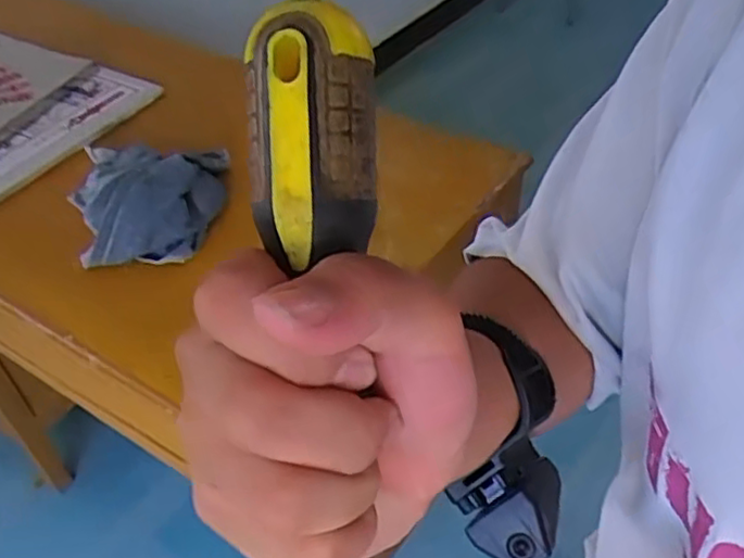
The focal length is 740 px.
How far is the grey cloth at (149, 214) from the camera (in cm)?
97.9
